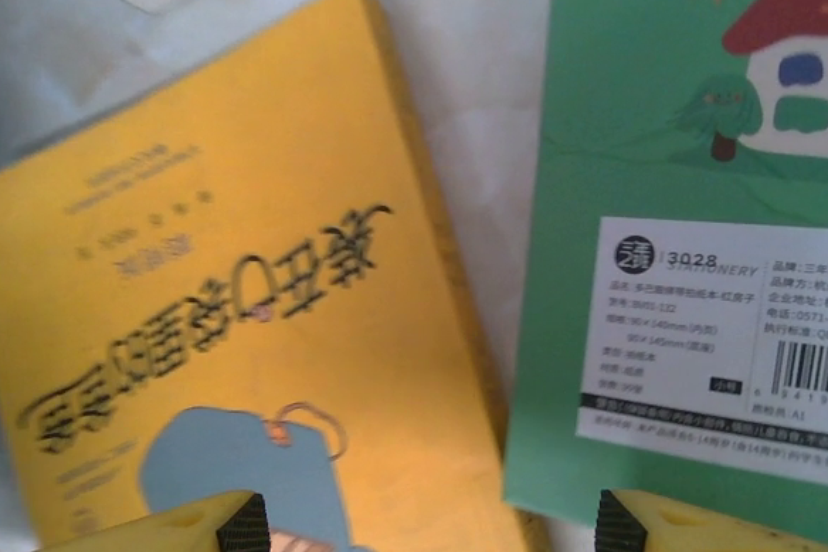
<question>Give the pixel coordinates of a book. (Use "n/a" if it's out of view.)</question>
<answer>x=247, y=318</answer>
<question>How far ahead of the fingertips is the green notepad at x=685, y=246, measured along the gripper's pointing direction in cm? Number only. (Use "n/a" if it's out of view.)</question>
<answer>2.6</answer>
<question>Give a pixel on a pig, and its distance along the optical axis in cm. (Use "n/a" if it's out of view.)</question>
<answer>n/a</answer>
